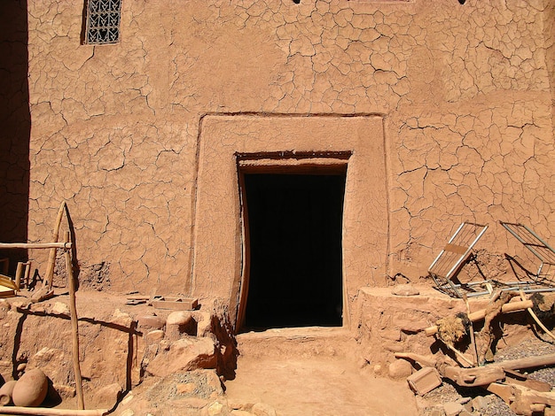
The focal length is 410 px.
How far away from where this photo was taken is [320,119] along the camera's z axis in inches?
166

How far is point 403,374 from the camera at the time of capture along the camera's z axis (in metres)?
3.61

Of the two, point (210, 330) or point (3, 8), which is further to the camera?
point (3, 8)

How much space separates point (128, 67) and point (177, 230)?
5.87 ft

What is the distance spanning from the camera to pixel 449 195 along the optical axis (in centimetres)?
416

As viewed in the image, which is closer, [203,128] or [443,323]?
[443,323]

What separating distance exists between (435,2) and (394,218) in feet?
7.63

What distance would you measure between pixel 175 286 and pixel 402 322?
2.15 m

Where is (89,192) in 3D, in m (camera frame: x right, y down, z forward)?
(-1.91, -0.16, 4.19)

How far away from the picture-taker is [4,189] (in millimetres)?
4324

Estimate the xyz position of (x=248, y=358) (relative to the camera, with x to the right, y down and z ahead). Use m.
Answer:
(-0.28, 1.45, 3.97)

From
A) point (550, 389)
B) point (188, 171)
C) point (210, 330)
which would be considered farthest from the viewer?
point (188, 171)

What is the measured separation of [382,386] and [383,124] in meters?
2.51

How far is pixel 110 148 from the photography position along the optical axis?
4215 millimetres

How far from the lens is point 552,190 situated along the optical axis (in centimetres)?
418

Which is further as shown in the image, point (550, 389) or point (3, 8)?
point (3, 8)

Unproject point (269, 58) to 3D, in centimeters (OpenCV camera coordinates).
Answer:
(-9, -155, 428)

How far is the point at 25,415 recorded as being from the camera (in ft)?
9.89

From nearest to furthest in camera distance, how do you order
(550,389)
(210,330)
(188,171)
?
(550,389) < (210,330) < (188,171)

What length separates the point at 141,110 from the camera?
13.9 feet

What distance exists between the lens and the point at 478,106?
4238mm

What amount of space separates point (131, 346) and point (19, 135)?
2.61 meters

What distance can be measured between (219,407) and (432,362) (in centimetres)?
179
